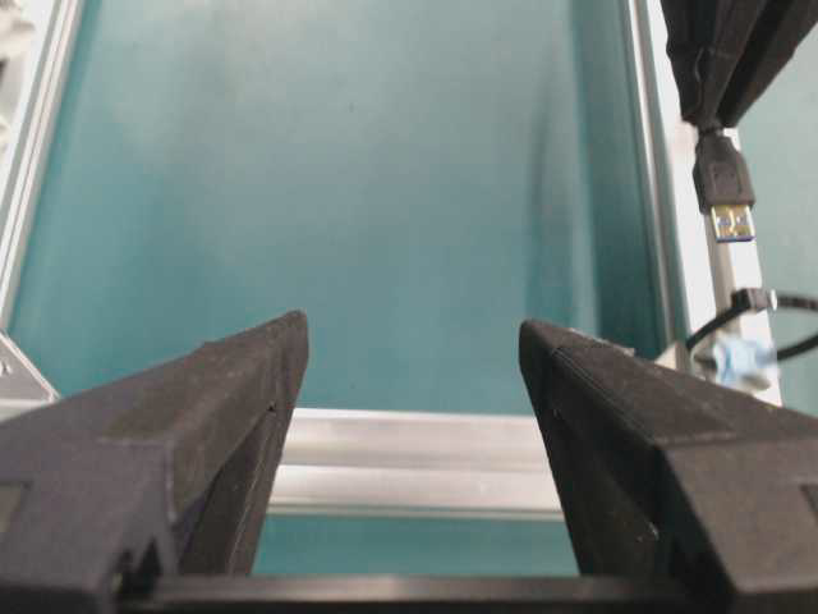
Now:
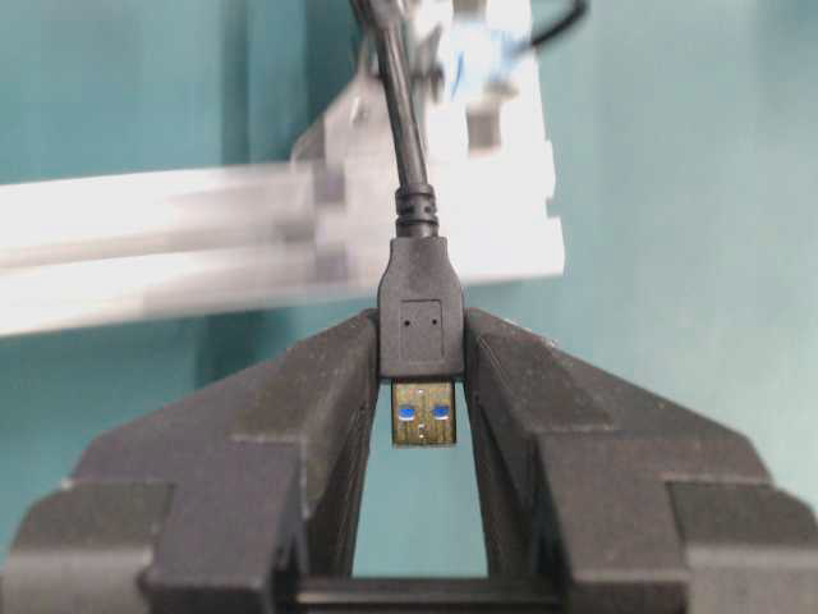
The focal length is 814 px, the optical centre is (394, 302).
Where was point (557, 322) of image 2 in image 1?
hidden
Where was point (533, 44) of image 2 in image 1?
[777, 354]
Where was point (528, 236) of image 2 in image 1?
hidden
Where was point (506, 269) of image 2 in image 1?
hidden
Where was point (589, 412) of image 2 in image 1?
on the gripper
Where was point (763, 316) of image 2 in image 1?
out of view
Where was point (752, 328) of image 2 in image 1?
out of view
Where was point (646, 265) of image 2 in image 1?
out of view
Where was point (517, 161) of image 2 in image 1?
hidden
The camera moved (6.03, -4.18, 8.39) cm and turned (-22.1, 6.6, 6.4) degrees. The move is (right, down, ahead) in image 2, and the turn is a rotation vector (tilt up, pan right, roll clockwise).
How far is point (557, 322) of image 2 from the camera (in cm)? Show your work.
In image 1: hidden, so can't triangulate
Estimated depth ≈ 22.1 cm
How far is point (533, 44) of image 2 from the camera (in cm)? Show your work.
In image 1: (777, 354)
Lens distortion: small
With the camera's turn undone = (777, 354) rotated by (22.1, -6.6, -6.4) degrees = (672, -4)
Disparity in x = 672 - 533 = 139 px
Pixels from centre = 672 - 394 = 278 px
Depth = (focal length * move right - pixels from centre * move ahead) / disparity = (814 * 6.03 - 278 * 8.39) / 139 = (4908.42 - 2332.42) / 139 = 2576 / 139 = 18.5 cm
